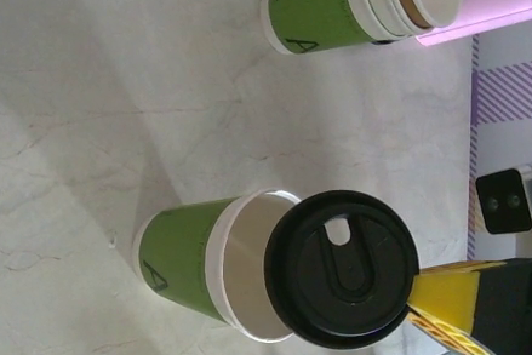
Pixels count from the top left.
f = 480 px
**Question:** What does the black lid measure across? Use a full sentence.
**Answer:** The black lid is approximately 83 millimetres in width.

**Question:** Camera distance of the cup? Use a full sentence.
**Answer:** In camera coordinates, the cup has a depth of 266 millimetres.

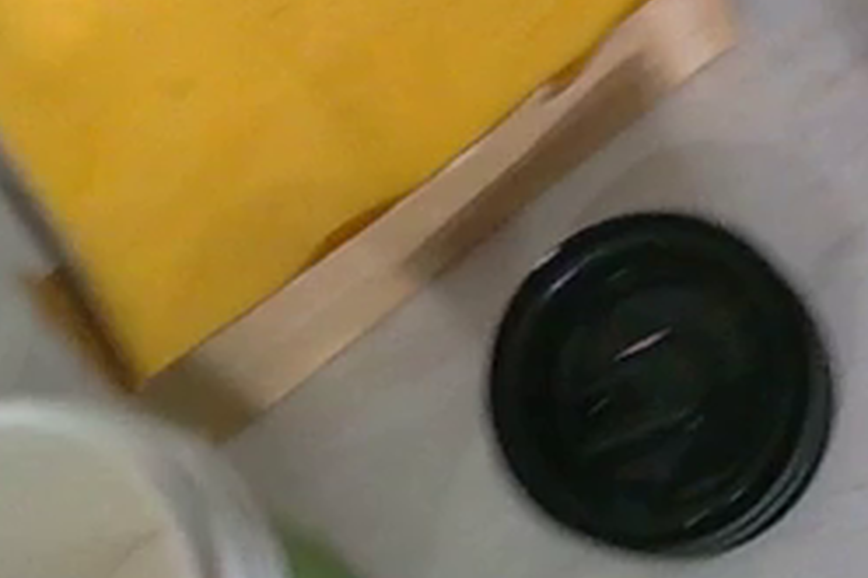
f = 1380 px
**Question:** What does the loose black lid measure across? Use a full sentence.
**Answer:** The loose black lid is approximately 92 millimetres in width.

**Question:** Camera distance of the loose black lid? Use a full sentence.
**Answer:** In camera coordinates, the loose black lid has a depth of 370 millimetres.

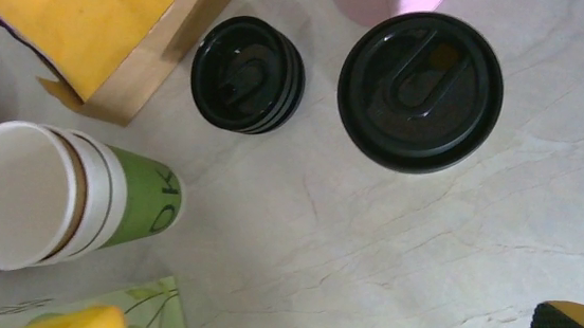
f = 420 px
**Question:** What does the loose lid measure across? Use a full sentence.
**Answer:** The loose lid is approximately 94 millimetres in width.

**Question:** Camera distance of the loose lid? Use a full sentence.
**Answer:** In camera coordinates, the loose lid has a depth of 340 millimetres.

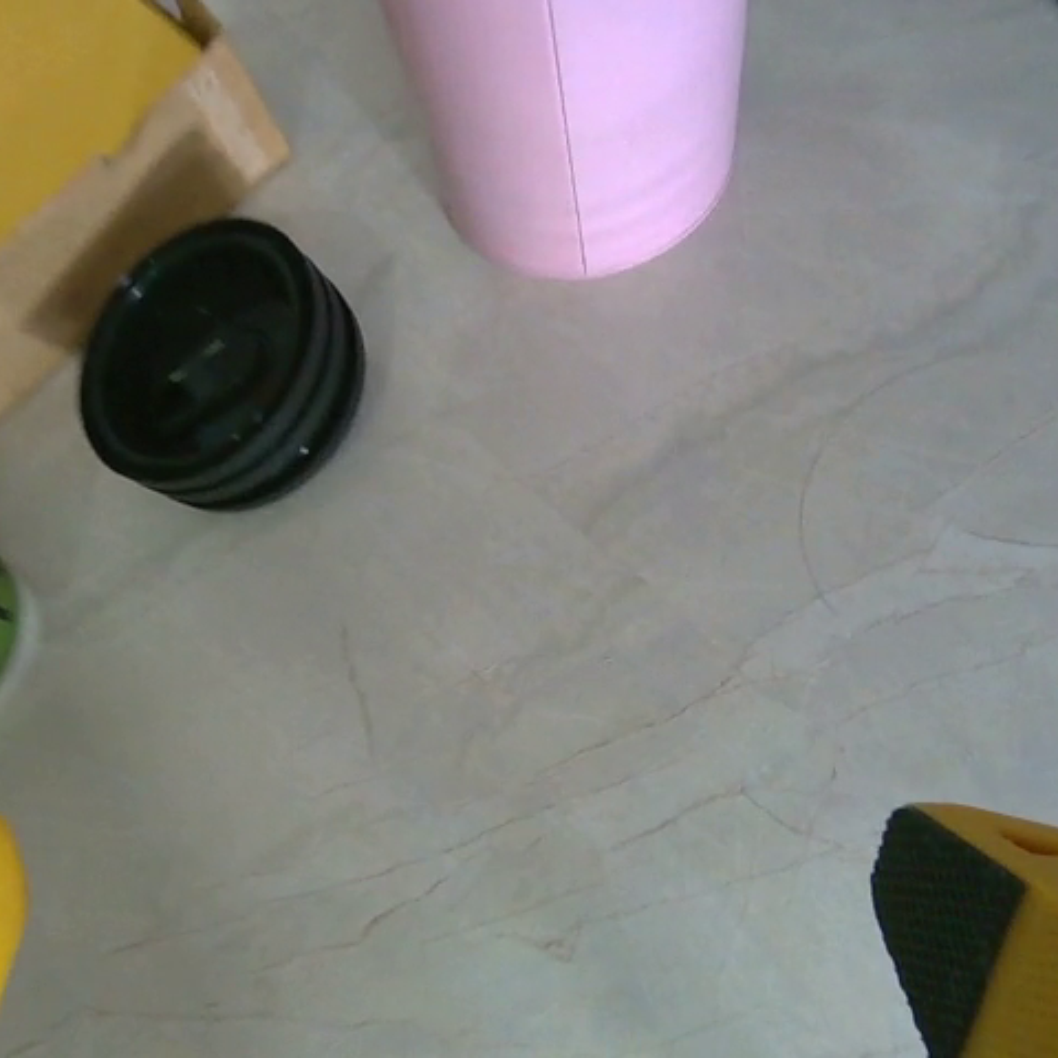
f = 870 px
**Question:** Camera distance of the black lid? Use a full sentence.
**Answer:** In camera coordinates, the black lid has a depth of 284 millimetres.

